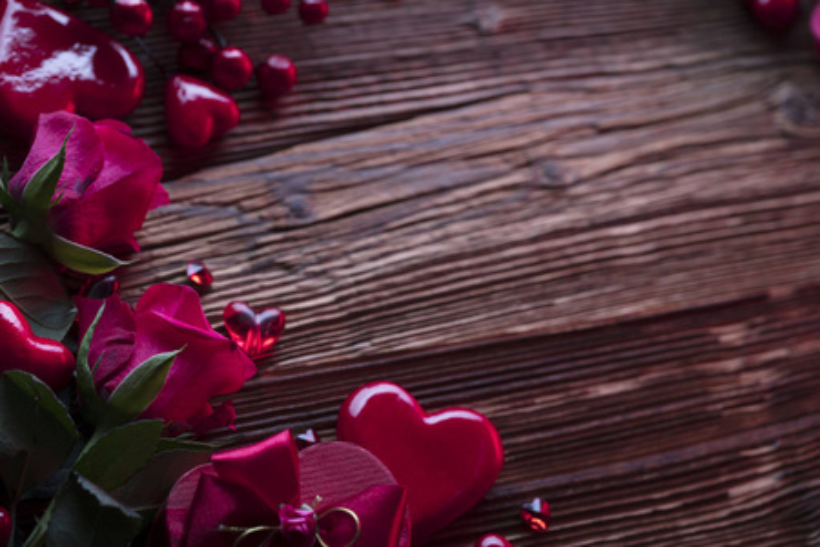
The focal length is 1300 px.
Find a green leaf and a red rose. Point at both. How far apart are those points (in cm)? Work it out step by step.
Green leaf: pixel (86, 372), depth ~ 38.6 cm
Red rose: pixel (168, 334), depth ~ 39.8 cm
Gap in the image plane ~ 2.4 cm
Depth gap = 39.8 - 38.6 = 1.2 cm
Distance = sqrt(gap in the image plane**2 + depth gap**2) = sqrt(2.4**2 + 1.2**2) = 2.7 cm
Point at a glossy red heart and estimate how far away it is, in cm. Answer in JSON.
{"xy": [197, 112], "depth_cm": 48.1}
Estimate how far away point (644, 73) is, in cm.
56.1
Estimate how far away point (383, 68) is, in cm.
53.1
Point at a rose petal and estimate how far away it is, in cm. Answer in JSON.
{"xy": [188, 367], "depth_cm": 40.1}
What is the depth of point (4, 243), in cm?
41.8
